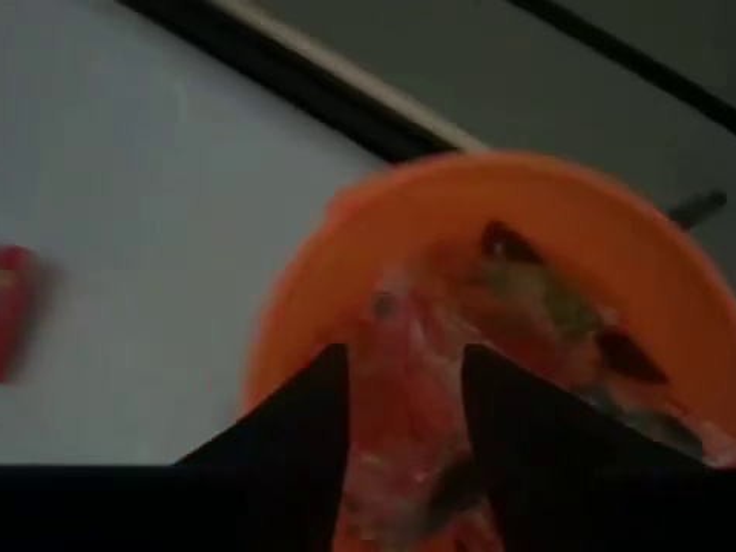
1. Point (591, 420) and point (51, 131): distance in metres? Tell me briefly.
Around 0.290 m, point to point.
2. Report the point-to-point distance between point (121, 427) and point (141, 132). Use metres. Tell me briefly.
Around 0.150 m, point to point.
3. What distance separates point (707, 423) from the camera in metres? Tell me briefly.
Point (707, 423) sits about 0.150 m away.
